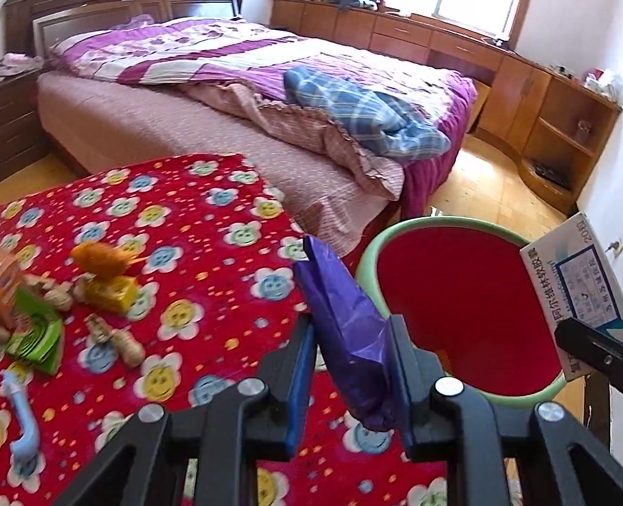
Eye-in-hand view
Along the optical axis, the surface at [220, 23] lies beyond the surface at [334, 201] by 4.4 feet.
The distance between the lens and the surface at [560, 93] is 5.3 feet.
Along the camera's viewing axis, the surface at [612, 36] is 4.5 feet out.
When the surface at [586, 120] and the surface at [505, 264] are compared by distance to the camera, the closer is the surface at [505, 264].
